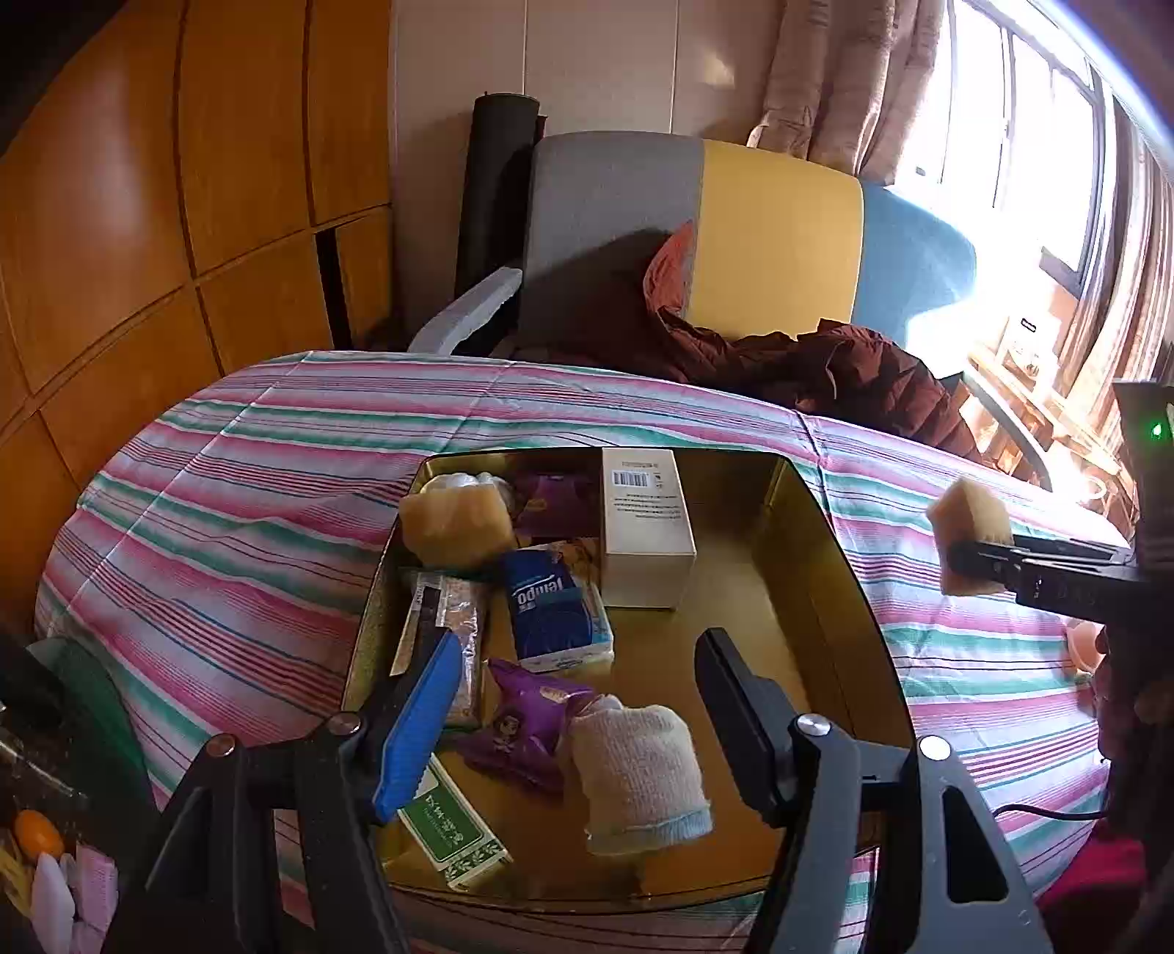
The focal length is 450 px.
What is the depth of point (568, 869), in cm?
16.9
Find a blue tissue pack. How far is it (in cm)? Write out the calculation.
Position in the image: (555, 610)
Opposite edges: (511, 615), (599, 598)
Span in the image = sqrt((599 - 511)**2 + (615 - 598)**2) = 90 px
Physical span ~ 5.0 cm
Depth = focal length * physical span / span in the image = 450 * 5.0 / 90 = 25.0 cm
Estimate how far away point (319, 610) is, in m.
0.271
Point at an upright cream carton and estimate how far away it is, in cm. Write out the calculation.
Position in the image: (646, 525)
Opposite edges: (601, 528), (691, 529)
Span in the image = sqrt((691 - 601)**2 + (529 - 528)**2) = 90 px
Physical span ~ 5.2 cm
Depth = focal length * physical span / span in the image = 450 * 5.2 / 90 = 26.0 cm
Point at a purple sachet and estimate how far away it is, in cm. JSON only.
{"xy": [533, 723], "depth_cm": 19.4}
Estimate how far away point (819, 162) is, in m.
0.743
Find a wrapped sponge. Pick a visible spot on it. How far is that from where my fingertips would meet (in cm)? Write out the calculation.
Where the fingertips would meet: pixel (575, 630), depth ~ 13.1 cm
Wrapped sponge: pixel (456, 518), depth ~ 26.0 cm
Forward = object depth - fingertip depth = 26.0 - 13.1 = 12.9 cm
Right of the fingertips ~ -7.1 cm
Down from the fingertips ~ -3.2 cm
Straight-line distance = sqrt(forward**2 + right**2 + down**2) = sqrt(12.9**2 + (-7.1)**2 + (-3.2)**2) = 15.1 cm
